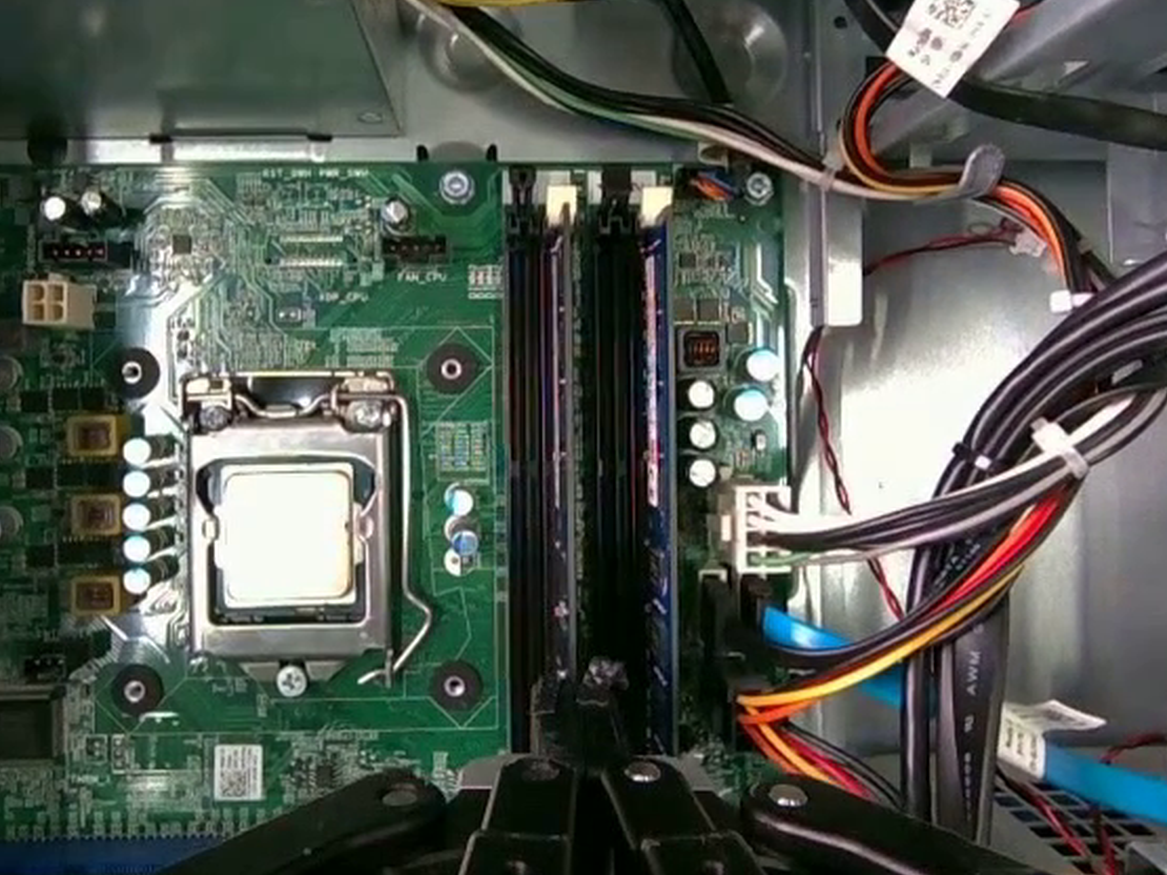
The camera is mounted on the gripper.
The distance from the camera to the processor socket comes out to 19 cm.
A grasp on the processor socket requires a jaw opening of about 5 cm.
